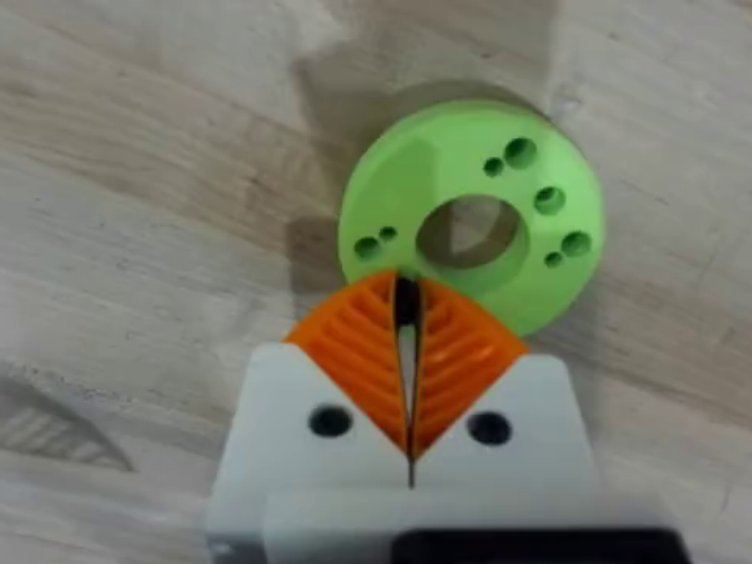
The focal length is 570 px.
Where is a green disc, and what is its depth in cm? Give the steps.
Pixel: (520, 187)
Endpoints: (353, 168), (601, 247)
Apparent span = √((601 − 353)² + (247 − 168)²) = 260 px
Actual span ≈ 8.9 cm
Distance = focal length × actual span / apparent span = 570 × 8.9 / 260 = 19.5 cm
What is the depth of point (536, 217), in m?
0.197
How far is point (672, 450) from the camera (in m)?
0.277
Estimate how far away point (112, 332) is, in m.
0.230
